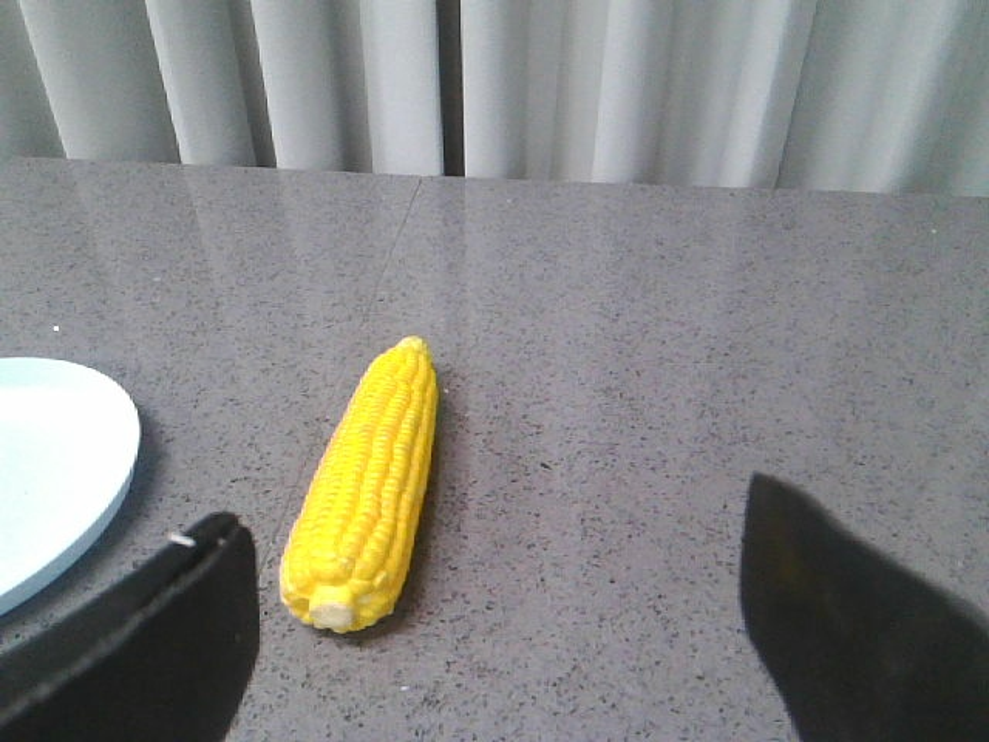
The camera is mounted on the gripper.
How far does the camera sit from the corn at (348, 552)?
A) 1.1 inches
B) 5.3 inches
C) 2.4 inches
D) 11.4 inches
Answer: D) 11.4 inches
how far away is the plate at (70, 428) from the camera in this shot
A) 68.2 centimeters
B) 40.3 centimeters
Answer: B) 40.3 centimeters
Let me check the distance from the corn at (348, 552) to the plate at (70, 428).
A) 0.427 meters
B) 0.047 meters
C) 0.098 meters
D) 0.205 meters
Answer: D) 0.205 meters
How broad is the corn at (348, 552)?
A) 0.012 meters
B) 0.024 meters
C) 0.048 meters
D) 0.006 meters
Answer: C) 0.048 meters
